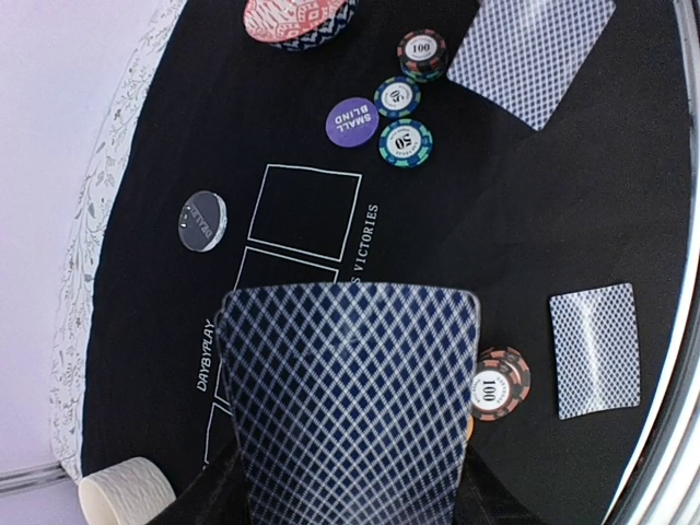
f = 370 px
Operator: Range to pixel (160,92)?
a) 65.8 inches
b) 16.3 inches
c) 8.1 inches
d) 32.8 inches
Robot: b
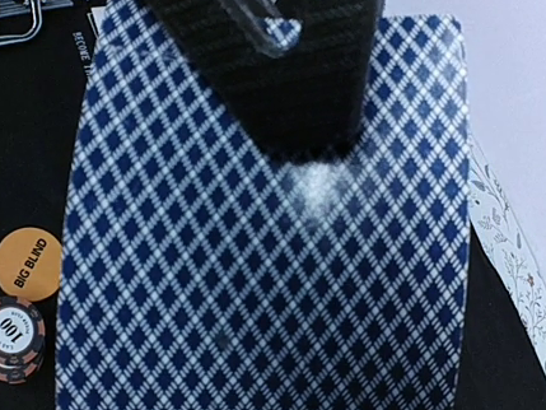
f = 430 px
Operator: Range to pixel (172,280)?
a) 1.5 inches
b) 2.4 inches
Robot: b
